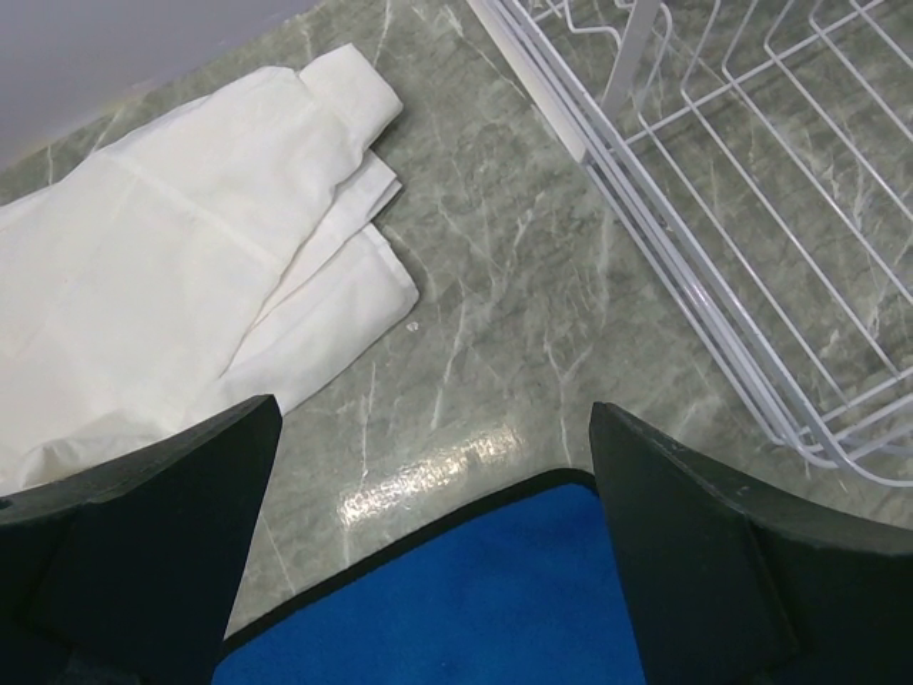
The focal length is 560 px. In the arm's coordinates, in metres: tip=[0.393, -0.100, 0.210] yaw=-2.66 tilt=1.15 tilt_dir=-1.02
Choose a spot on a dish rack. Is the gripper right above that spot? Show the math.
Dish rack: pixel (739, 129)
Spot straight below the gripper: (496, 460)
Gap right in the picture: about 0.158 m
Gap up in the picture: about 0.207 m
Picture right, in the arm's axes = (cos(yaw), sin(yaw)) = (cos(-2.66), sin(-2.66)) = (-0.886, -0.463)
Picture up, in the arm's axes = (-sin(yaw), cos(yaw)) = (0.463, -0.886)
Move = gap right * picture right + gap up * picture up = 0.158 * (-0.886, -0.463) + 0.207 * (0.463, -0.886) = (-0.044, -0.257) m
Goal = tip + move = (0.393, -0.100) + (-0.044, -0.257) = (0.349, -0.357) m
Length of the move = sqrt((-0.044)^2 + (-0.257)^2) = 0.261 m
Lined up (within 0.02 m)? 0.261 >= 0.02, so no
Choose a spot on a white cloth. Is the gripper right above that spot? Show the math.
White cloth: pixel (157, 271)
Spot straight below the gripper: (496, 460)
Gap right in the picture: about -0.225 m
Gap up in the picture: about 0.121 m
Picture right, in the arm's axes = (cos(yaw), sin(yaw)) = (cos(-2.66), sin(-2.66)) = (-0.886, -0.463)
Picture up, in the arm's axes = (-sin(yaw), cos(yaw)) = (0.463, -0.886)
Move = gap right * picture right + gap up * picture up = -0.225 * (-0.886, -0.463) + 0.121 * (0.463, -0.886) = (0.255, -0.003) m
Goal = tip + move = (0.393, -0.100) + (0.255, -0.003) = (0.648, -0.103) m
Length of the move = sqrt(0.255^2 + (-0.003)^2) = 0.255 m
Lined up (within 0.02 m)? 0.255 >= 0.02, so no
